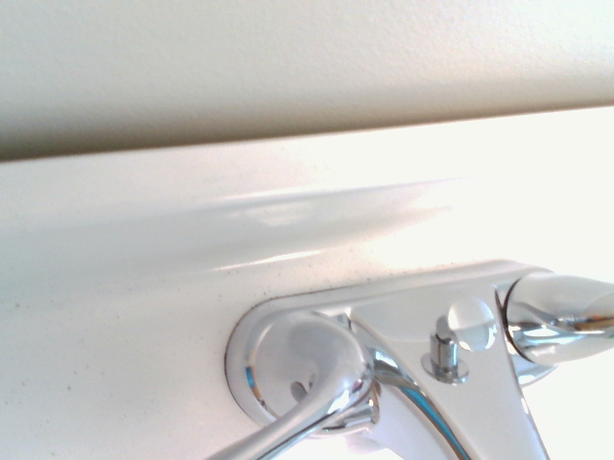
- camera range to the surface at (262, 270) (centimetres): 27
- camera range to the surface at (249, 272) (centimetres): 27
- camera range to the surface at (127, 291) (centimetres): 25
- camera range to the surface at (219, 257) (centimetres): 26
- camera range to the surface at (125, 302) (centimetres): 25
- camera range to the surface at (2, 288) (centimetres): 23
